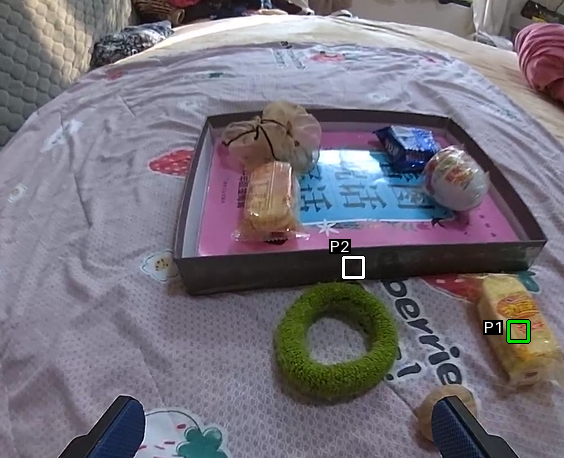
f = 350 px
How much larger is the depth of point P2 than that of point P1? About 6.7 cm
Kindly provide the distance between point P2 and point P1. About 12.1 cm
